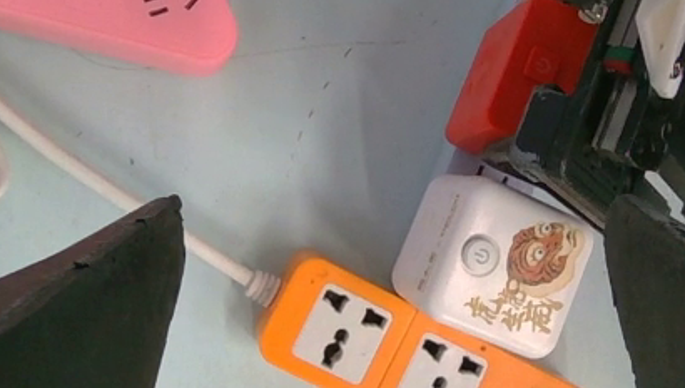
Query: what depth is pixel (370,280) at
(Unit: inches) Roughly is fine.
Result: ~14 inches.
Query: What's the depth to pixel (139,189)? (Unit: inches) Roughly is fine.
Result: ~13 inches.
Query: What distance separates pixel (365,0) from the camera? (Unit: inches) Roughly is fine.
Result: ~13 inches.
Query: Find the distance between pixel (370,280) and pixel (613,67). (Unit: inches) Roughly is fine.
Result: ~7 inches.
